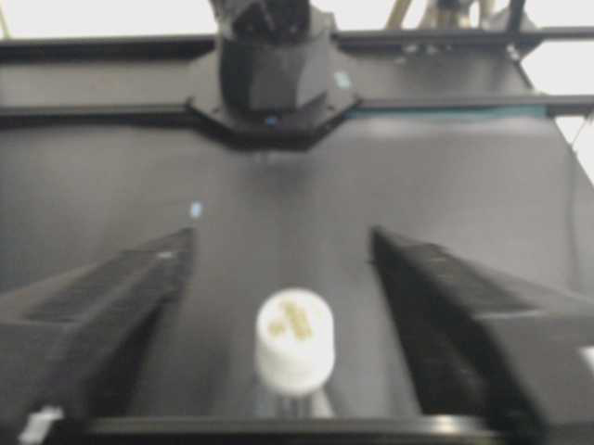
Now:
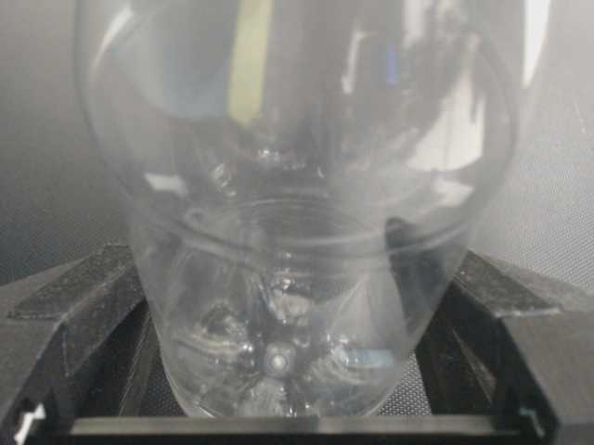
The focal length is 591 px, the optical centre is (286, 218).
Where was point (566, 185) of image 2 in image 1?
out of view
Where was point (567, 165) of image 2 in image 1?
out of view
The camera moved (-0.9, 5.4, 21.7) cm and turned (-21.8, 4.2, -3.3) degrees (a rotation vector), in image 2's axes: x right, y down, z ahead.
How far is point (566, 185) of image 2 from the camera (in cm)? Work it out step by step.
In image 1: out of view, so can't triangulate
Depth by eye ≈ 17.5 cm
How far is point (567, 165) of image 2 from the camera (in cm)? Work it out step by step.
In image 1: out of view, so can't triangulate
Depth by eye ≈ 18.0 cm
